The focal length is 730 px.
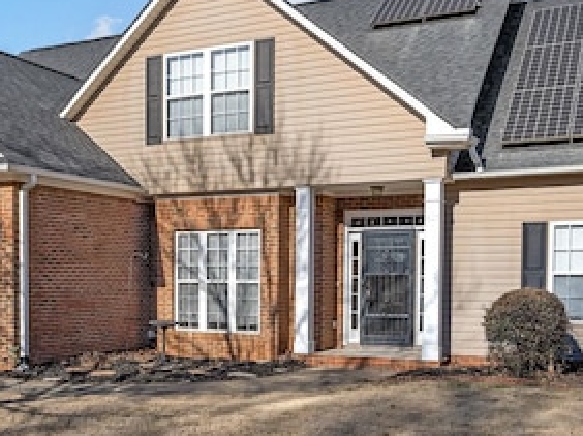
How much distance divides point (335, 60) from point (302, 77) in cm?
65

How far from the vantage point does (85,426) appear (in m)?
7.62

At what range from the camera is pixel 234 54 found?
43.1ft

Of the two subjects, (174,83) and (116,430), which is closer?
(116,430)

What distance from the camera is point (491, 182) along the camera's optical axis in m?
12.4

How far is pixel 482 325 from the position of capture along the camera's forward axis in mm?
12397

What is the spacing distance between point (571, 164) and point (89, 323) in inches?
332

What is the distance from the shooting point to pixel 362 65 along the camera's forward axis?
12005 millimetres

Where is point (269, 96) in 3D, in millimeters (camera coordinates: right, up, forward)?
(-392, 2146, 12775)

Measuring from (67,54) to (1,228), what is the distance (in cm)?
922

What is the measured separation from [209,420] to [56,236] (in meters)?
5.41

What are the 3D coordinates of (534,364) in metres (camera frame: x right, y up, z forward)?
(3.61, -2.18, 11.19)

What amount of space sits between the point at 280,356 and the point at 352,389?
294cm

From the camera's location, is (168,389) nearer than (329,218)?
Yes

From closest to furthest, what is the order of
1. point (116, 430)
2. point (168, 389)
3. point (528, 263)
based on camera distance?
1. point (116, 430)
2. point (168, 389)
3. point (528, 263)

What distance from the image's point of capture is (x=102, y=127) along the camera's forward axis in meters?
14.2

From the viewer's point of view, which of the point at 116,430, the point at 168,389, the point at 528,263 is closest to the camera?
the point at 116,430

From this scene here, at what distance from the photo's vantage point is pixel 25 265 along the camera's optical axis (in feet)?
37.6

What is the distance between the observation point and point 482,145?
12576mm

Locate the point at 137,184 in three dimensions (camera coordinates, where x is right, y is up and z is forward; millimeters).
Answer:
(-2909, 630, 13636)

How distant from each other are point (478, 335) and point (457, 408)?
402 cm

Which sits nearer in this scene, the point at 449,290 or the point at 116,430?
the point at 116,430

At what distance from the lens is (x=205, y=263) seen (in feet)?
44.8
